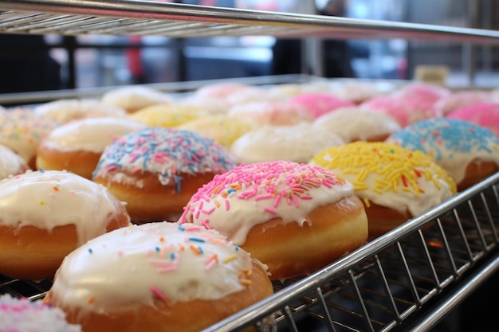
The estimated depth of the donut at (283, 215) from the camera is forty-two centimetres.
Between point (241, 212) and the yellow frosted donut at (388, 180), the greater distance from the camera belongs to the yellow frosted donut at (388, 180).
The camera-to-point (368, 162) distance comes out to fifty centimetres.
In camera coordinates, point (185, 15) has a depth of thirty-nine centimetres.
